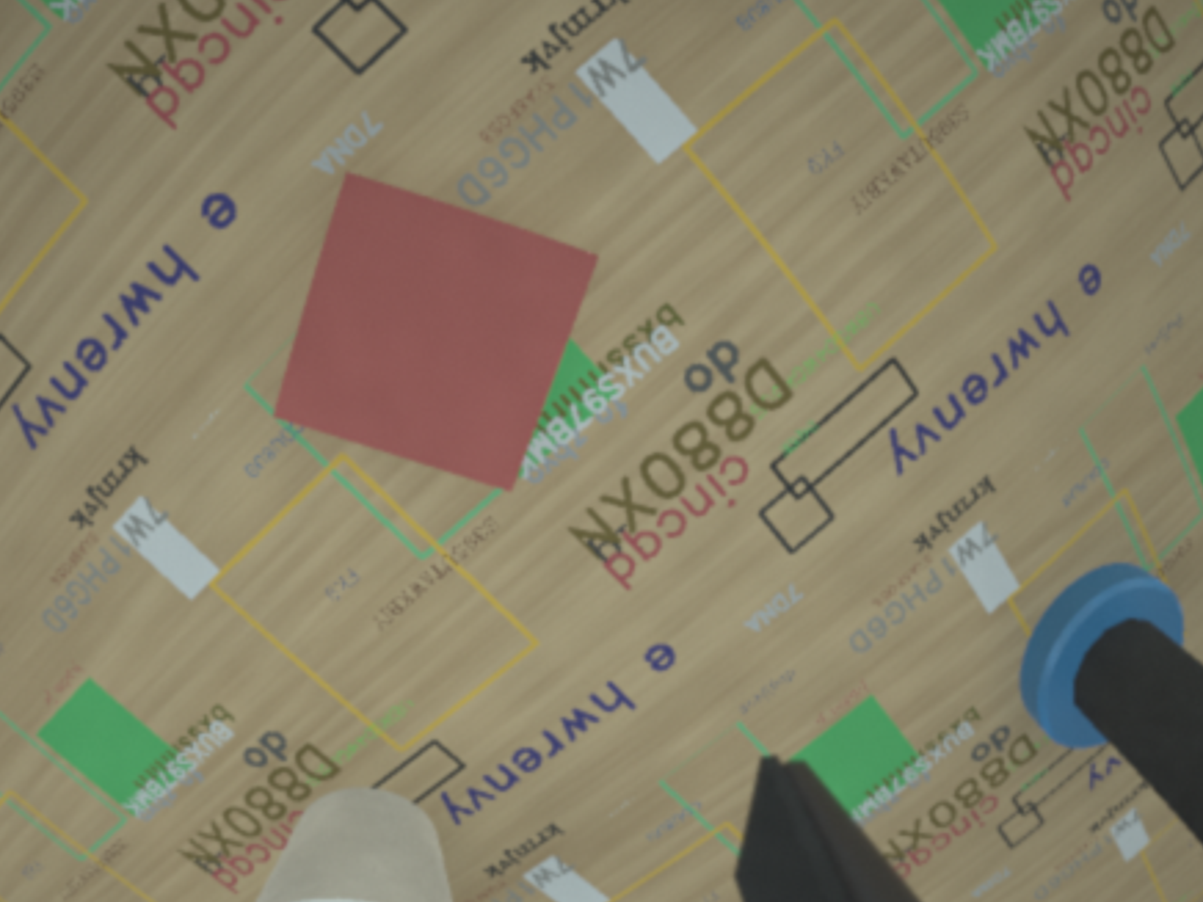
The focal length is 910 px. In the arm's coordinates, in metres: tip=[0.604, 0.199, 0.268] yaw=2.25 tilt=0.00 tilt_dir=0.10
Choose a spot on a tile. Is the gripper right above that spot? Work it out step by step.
Tile: at (431, 332)
Spot straight below the gripper: (432, 342)
Error right in the image ≈ 0.000 m
Error up in the image ≈ 0.003 m
Image right, in the arm's axes = (cos(yaw), sin(yaw)) = (cos(2.25), sin(2.25)) = (-0.628, 0.778)
Image up, in the arm's axes = (-sin(yaw), cos(yaw)) = (-0.778, -0.628)
Move = error right × image right + error up × image up = 0.000 × (-0.628, 0.778) + 0.003 × (-0.778, -0.628) = (-0.002, -0.002) m
Target = tip + move = (0.604, 0.199) + (-0.002, -0.002) = (0.602, 0.197) m
Distance to move = √((-0.002)² + (-0.002)²) = 0.003 m
Lined up (within 0.02 m)? 0.003 < 0.02, so yes
